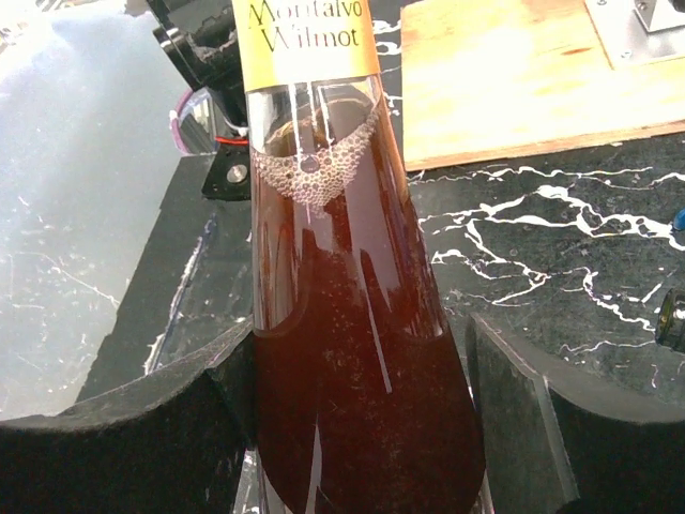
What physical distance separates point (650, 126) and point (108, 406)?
0.376 meters

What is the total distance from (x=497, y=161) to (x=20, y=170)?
1.733 ft

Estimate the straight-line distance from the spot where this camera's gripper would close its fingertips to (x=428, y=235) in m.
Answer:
0.204

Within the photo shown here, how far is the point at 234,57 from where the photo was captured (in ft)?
1.199

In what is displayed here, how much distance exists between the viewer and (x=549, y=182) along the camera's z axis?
13.09 inches

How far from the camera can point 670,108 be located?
0.319 m

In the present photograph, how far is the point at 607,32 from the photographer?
14.67 inches

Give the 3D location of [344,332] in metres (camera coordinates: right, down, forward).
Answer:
(0.001, 0.016, 0.099)

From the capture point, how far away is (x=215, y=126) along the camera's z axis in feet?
1.584

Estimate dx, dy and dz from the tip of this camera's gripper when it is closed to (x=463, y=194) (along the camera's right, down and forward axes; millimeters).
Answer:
(84, -68, 202)

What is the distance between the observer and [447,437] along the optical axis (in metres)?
0.107

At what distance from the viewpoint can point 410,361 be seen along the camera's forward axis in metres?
0.103

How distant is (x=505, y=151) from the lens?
351mm

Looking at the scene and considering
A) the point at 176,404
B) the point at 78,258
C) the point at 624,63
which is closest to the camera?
the point at 176,404

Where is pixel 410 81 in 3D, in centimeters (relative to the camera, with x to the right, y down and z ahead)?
(6.2, -15.9, 41.9)

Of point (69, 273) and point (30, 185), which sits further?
point (30, 185)

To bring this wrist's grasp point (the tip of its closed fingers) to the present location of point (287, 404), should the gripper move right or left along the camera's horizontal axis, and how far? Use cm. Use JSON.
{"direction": "left", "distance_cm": 2.1}

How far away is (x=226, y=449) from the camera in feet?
0.328

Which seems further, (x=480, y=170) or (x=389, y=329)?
(x=480, y=170)

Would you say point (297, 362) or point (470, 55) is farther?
point (470, 55)

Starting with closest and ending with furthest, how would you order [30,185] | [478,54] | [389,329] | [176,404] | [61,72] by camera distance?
[176,404]
[389,329]
[478,54]
[30,185]
[61,72]

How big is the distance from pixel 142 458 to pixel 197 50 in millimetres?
347

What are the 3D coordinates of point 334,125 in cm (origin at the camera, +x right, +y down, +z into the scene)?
(-0.1, -2.7, 9.5)

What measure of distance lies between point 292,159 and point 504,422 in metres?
0.076

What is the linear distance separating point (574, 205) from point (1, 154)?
64.2 centimetres

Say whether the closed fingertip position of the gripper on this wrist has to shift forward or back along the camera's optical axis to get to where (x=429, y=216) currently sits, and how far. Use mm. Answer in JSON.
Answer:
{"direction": "forward", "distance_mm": 201}
